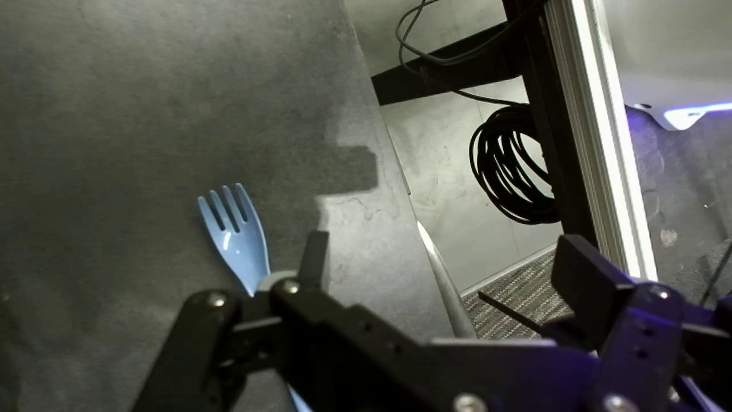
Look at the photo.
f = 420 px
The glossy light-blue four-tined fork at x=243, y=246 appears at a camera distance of 9.4 in.
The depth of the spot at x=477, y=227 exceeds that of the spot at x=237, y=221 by 45.3 in.
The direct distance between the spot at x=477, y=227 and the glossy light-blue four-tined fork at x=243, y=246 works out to 48.5 in.
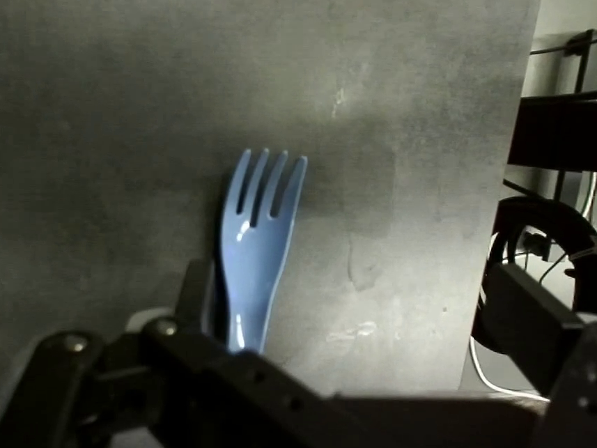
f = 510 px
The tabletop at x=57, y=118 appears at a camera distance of 6.2 in.
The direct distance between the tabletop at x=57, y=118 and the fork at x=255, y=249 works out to 3.1 in.
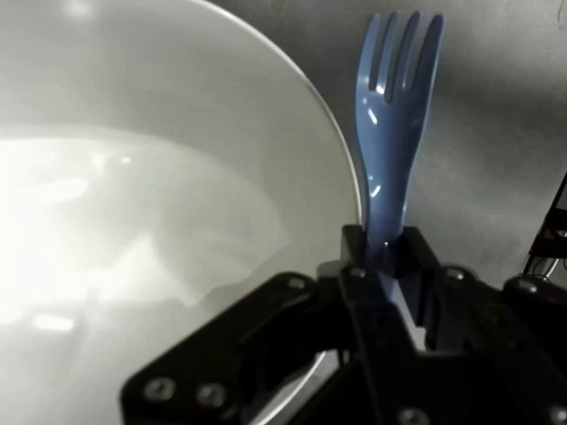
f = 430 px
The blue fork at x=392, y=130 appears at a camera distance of 6.0 in.
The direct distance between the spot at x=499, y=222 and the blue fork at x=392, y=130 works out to 7.2 in.
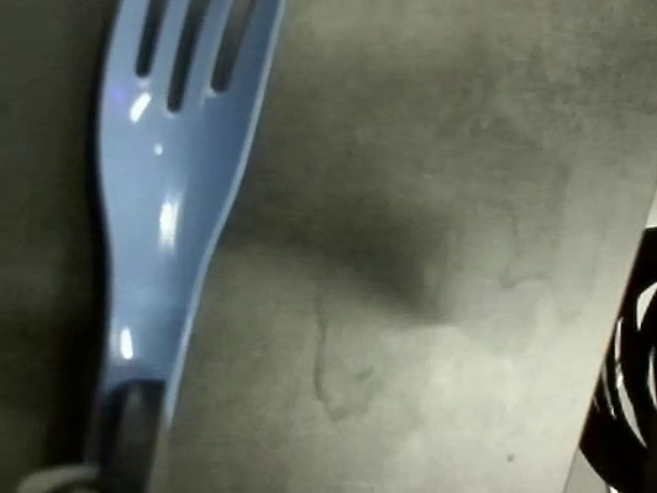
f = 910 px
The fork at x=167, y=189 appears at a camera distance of 6.1 in.
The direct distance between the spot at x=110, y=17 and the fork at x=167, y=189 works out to 1.2 in.
